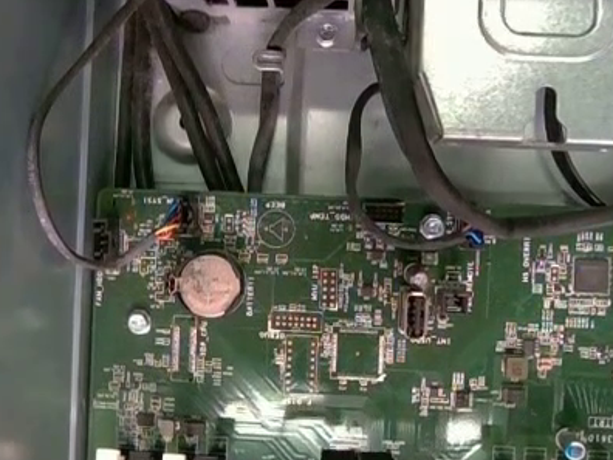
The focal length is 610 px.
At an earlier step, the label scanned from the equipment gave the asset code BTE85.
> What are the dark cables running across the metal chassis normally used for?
They are normally used to carry electrical power or signals between components.
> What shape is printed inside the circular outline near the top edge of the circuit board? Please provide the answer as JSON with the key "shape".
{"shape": "triangle"}
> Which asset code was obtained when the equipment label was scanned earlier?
The asset code obtained from the label was BTE85.
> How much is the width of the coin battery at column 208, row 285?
22 mm wide.
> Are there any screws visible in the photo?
Yes, there are.
